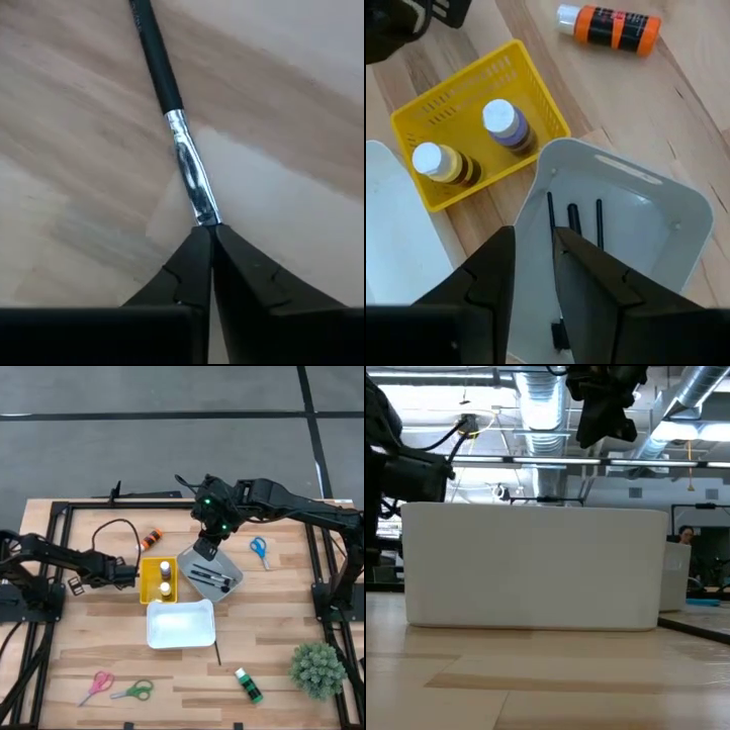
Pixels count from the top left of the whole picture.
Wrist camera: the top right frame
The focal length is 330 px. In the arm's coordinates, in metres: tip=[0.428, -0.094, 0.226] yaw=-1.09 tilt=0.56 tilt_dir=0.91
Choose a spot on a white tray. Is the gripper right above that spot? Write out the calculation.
White tray: at (685, 228)
Spot straight below the gripper: (572, 235)
Error right in the picture ≈ 0.097 m
Error up in the picture ≈ 0.006 m
Picture right, in the arm's axes = (cos(yaw), sin(yaw)) = (cos(-1.09), sin(-1.09)) = (0.462, -0.887)
Picture up, in the arm's axes = (-sin(yaw), cos(yaw)) = (0.887, 0.462)
Move = error right * picture right + error up * picture up = 0.097 * (0.462, -0.887) + 0.006 * (0.887, 0.462) = (0.050, -0.083) m
New position = tip + move = (0.428, -0.094) + (0.050, -0.083) = (0.478, -0.177) m
Length of the move = sqrt(0.050^2 + (-0.083)^2) = 0.097 m
Lined up (within 0.02 m)? 0.097 >= 0.02, so no
